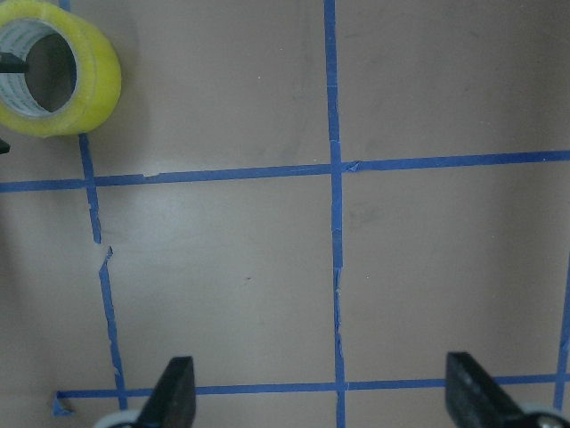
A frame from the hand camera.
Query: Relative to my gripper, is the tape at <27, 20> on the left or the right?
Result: left
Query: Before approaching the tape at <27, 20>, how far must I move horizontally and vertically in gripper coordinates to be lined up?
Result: left by 23.0 cm and up by 20.0 cm
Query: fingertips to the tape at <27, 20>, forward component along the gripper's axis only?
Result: 20.0 cm
